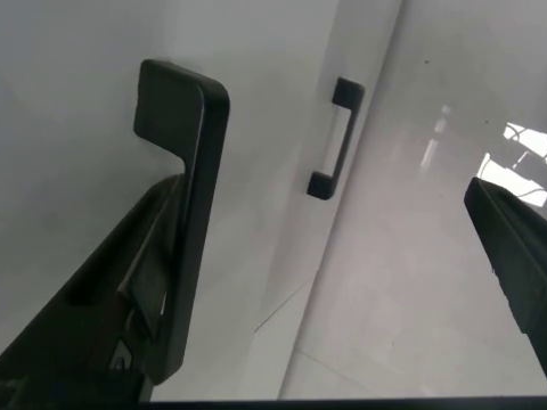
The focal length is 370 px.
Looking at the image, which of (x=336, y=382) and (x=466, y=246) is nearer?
(x=466, y=246)

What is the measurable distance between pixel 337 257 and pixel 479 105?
0.258 m

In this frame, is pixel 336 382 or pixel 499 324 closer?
pixel 499 324

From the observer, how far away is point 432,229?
434 millimetres

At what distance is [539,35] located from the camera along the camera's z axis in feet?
1.126

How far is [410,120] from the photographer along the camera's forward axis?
42.1 centimetres

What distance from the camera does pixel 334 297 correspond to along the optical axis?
0.524 metres

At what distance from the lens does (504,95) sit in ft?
1.208

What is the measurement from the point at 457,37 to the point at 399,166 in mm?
153

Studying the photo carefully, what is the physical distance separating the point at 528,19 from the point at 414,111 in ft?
0.452

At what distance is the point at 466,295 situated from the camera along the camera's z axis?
0.430m

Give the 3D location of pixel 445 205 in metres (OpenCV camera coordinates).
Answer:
(0.203, 0.000, 0.421)

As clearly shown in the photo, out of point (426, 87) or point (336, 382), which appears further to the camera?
point (336, 382)

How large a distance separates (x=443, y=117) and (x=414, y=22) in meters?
0.111

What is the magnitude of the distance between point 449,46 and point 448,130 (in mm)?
90

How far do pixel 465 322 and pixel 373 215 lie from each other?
17.6 cm

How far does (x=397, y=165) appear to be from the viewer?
43.9cm

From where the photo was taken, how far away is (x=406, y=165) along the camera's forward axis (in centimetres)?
43.4

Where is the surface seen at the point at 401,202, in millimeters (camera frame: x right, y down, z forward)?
(159, -4, 446)

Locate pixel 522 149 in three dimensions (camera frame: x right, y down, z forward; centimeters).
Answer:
(26.5, -5.9, 37.0)

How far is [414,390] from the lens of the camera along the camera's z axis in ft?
1.638
